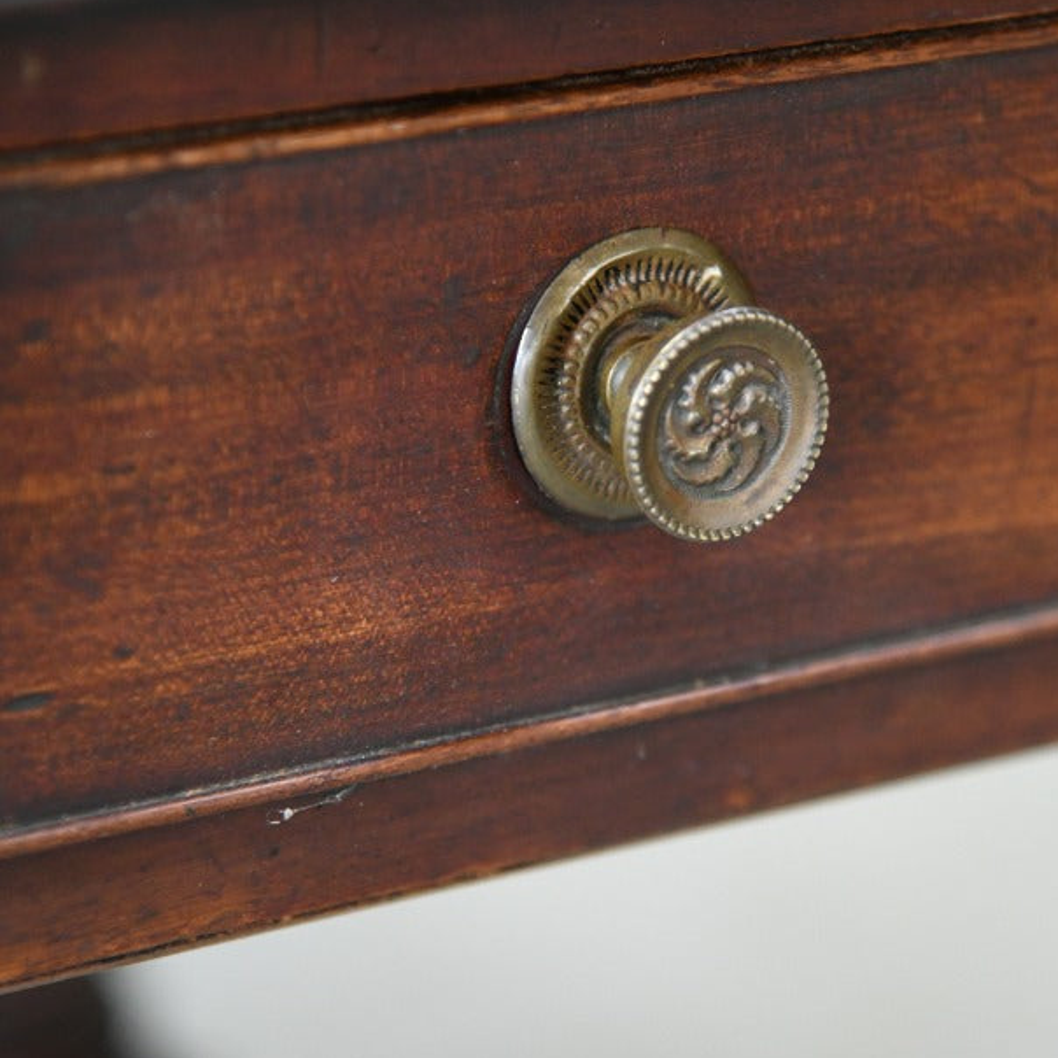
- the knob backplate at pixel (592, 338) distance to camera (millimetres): 337
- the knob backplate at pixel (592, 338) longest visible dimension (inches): 1.3
